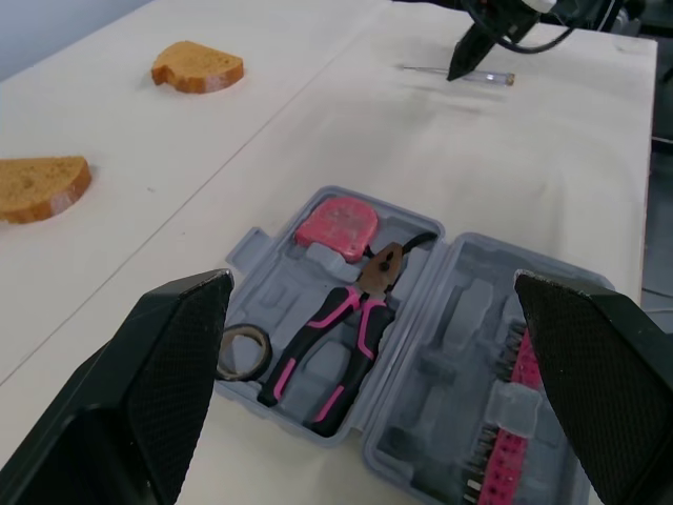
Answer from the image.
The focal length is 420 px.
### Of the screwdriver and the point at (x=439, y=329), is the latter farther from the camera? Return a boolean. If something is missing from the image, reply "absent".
False

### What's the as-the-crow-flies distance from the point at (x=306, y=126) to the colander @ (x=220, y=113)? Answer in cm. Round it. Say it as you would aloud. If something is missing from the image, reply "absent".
absent

